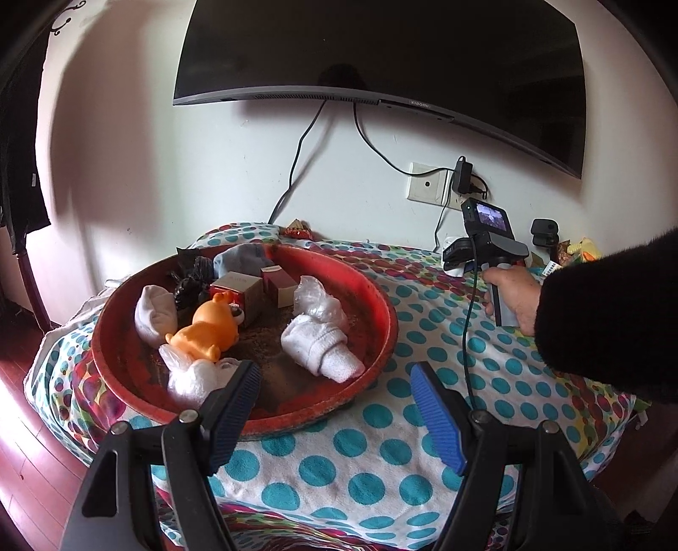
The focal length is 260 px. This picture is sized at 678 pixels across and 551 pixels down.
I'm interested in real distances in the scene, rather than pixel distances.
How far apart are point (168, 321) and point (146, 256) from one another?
578 millimetres

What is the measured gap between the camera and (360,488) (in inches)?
5.45

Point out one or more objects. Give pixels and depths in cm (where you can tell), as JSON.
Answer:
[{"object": "orange toy", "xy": [208, 331], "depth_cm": 19.8}, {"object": "red tray", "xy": [384, 339]}, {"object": "grey cloth", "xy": [242, 261], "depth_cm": 33.7}]

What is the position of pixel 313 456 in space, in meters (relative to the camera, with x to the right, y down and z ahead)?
(-0.015, 0.115, 0.158)

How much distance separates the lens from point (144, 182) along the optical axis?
1.688 ft

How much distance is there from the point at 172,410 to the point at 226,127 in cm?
57.1

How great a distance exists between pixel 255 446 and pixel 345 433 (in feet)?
0.225

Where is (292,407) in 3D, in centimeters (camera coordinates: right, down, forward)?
(-3.4, 9.3, 19.4)

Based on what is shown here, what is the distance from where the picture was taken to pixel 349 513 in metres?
0.126

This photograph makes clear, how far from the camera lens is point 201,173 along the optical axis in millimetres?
518

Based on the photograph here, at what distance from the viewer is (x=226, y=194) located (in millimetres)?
546

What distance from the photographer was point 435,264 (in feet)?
1.762

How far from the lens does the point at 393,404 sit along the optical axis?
208 millimetres

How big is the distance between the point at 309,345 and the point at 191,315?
0.165 m

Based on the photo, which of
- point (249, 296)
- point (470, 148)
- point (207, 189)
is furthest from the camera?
point (207, 189)

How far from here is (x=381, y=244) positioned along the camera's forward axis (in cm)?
59.8

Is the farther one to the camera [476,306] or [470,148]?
[470,148]

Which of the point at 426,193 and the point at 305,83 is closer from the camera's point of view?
the point at 305,83
